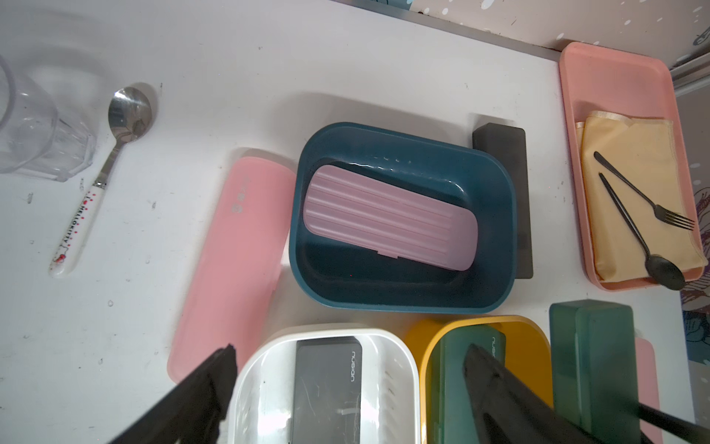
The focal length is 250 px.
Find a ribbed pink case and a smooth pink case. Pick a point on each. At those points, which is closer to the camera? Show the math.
Ribbed pink case: at (388, 219), depth ≈ 28.2 cm
Smooth pink case: at (231, 261), depth ≈ 25.3 cm
Depths: 25.3 < 28.2
Closer to the camera: smooth pink case
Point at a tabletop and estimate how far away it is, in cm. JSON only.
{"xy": [346, 57], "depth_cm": 32.6}
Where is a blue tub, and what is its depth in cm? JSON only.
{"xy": [496, 216], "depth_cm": 29.5}
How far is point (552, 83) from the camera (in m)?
0.414
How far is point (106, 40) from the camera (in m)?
0.259
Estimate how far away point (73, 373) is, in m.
0.224
